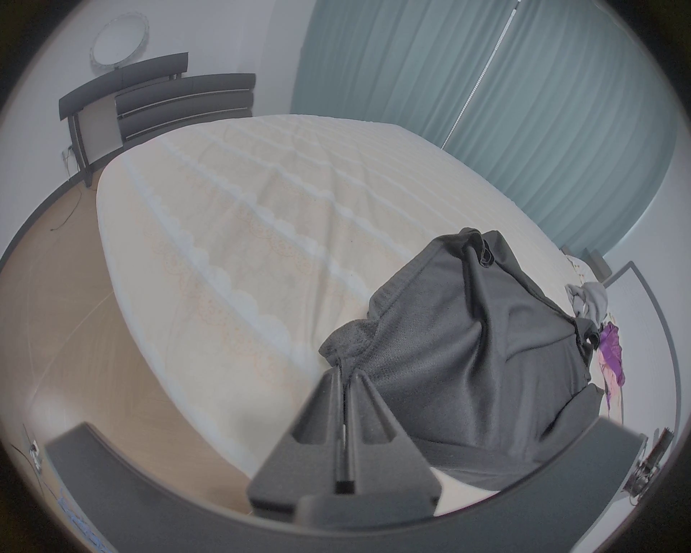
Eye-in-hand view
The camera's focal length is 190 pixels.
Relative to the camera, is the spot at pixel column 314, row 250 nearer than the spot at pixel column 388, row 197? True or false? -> True
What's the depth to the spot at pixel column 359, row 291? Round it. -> 6 inches
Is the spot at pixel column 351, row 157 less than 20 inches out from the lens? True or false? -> True
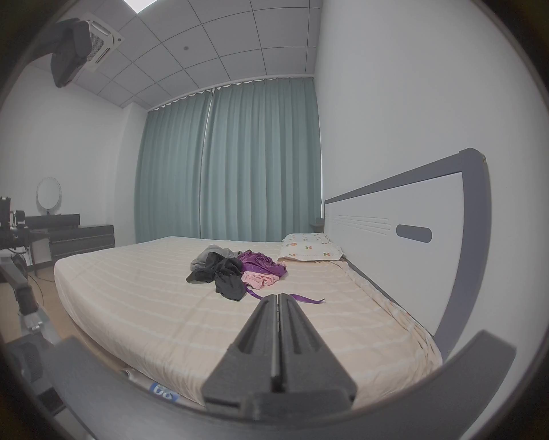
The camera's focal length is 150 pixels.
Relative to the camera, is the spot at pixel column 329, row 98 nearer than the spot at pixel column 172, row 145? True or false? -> True
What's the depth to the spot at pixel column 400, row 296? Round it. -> 14 inches
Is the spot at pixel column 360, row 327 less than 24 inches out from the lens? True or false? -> True
